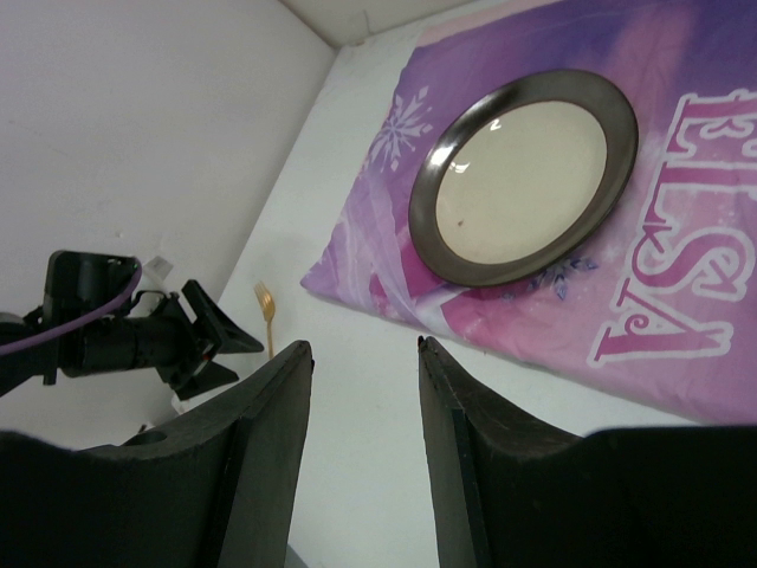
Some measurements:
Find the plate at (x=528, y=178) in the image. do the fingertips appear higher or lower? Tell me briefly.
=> The fingertips are lower in the image.
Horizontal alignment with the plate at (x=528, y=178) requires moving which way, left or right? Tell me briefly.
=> I'd say right.
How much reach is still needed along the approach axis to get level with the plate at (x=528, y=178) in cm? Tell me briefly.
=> Approx. 27.4 cm.
